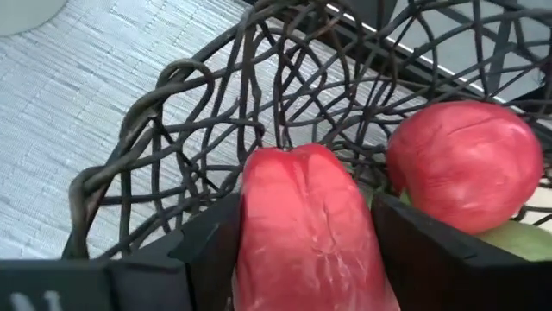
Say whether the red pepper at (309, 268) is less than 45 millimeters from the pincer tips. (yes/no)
Yes.
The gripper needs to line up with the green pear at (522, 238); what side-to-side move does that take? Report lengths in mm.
Right by 118 millimeters.
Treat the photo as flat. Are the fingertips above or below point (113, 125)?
Below.
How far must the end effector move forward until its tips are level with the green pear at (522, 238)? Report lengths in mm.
Approximately 25 millimeters.
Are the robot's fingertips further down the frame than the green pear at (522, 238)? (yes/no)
No.
